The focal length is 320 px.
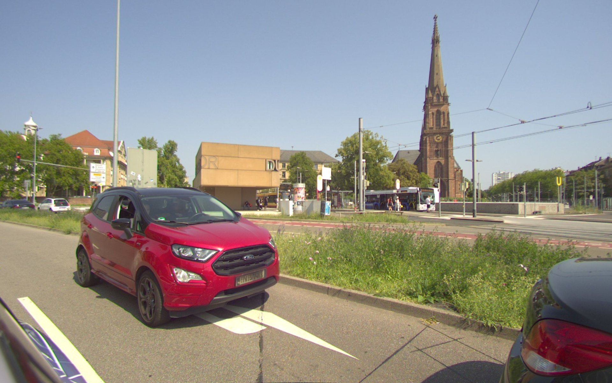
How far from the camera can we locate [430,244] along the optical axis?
643 centimetres

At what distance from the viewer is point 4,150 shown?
79743 millimetres

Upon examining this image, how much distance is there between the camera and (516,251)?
18.5 feet

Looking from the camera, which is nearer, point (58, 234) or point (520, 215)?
point (58, 234)

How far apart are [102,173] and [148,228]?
46348mm

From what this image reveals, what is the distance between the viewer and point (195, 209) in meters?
5.70

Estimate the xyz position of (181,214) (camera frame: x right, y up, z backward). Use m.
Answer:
(-2.03, -0.40, -5.39)

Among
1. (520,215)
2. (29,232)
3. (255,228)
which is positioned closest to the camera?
(255,228)

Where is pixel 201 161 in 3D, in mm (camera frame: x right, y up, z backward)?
(-10956, 3051, -35091)

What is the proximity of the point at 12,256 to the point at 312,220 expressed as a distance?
15208mm

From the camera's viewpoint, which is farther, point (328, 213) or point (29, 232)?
point (328, 213)

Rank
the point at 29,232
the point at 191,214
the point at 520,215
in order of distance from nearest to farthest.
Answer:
1. the point at 191,214
2. the point at 29,232
3. the point at 520,215

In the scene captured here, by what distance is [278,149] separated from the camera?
38486 millimetres

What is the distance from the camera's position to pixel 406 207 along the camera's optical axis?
38701 millimetres

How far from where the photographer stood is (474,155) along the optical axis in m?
27.0

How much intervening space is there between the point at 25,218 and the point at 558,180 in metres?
51.9

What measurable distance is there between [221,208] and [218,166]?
104 feet

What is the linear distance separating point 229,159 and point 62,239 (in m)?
25.1

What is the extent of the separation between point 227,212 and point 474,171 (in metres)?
27.2

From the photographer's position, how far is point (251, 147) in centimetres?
3716

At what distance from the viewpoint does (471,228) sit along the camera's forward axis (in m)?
17.7

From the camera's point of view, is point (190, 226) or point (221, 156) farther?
point (221, 156)

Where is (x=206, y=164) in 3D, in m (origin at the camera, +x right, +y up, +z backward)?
(-10.52, 2.83, -35.26)
